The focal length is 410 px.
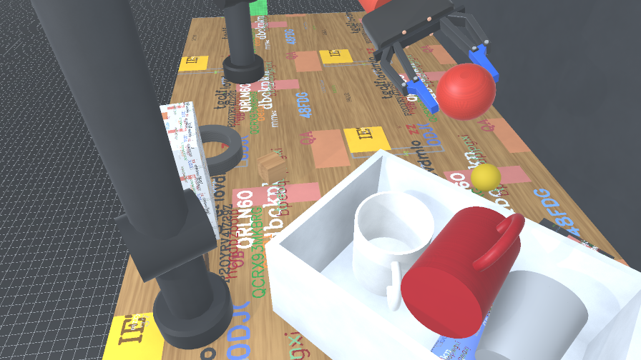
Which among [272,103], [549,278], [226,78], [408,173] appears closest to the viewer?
[549,278]

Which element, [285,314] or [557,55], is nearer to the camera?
[285,314]

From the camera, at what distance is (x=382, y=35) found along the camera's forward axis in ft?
1.671

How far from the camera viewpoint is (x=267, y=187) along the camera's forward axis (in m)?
0.626

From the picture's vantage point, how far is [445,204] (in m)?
0.470

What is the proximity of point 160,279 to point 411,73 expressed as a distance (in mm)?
350

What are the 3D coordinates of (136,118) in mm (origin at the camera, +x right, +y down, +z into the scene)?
(-118, -39, 261)

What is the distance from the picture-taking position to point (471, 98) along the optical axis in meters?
0.419

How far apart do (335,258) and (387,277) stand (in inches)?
3.78

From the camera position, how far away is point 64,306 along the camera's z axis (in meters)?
1.236

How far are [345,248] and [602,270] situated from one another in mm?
278

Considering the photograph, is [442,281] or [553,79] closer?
[442,281]

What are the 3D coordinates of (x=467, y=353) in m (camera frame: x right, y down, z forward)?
(0.137, 0.162, 0.378)

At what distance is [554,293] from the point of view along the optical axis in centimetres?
35.6

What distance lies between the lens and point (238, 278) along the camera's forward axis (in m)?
0.502

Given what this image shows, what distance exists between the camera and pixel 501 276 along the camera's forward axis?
14.21 inches

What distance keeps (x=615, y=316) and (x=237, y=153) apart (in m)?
0.526
